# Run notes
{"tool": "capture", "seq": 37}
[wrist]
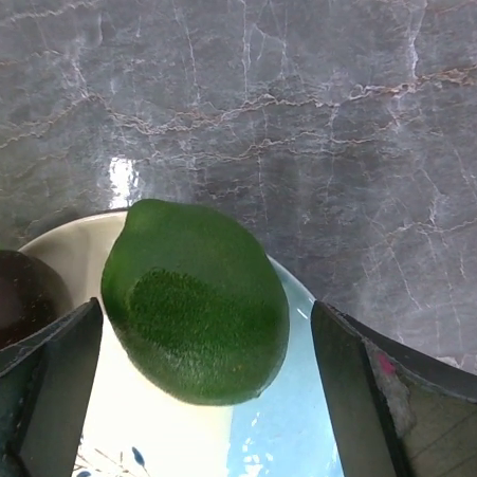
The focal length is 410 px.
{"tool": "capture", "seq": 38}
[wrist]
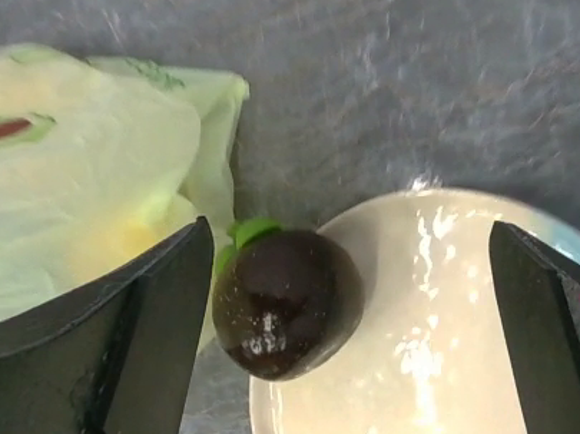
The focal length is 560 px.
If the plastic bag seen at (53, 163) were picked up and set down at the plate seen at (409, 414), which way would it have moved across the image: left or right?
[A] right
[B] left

[A] right

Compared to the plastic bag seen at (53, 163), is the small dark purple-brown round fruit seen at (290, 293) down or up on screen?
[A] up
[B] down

[B] down

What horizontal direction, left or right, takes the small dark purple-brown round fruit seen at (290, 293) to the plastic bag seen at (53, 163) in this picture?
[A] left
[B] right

[A] left

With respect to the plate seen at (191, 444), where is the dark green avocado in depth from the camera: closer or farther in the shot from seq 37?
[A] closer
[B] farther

[A] closer

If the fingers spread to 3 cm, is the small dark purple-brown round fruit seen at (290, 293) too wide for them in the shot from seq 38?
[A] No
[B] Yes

[B] Yes

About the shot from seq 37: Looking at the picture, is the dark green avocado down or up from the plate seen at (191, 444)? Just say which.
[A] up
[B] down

[A] up

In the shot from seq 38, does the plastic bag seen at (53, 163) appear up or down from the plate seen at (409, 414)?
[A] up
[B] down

[A] up

